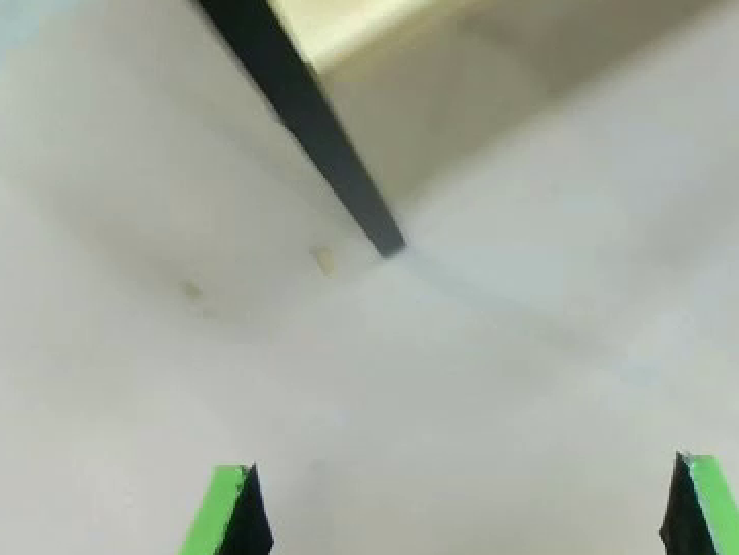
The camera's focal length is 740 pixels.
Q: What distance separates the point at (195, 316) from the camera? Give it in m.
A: 0.312 meters.
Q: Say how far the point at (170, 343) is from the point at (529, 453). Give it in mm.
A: 156 millimeters.
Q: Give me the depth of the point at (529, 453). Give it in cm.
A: 28.1 centimeters.
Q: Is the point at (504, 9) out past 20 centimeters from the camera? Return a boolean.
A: True
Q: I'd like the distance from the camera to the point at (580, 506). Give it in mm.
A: 275 millimeters.
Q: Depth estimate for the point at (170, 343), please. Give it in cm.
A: 31.2 centimeters.
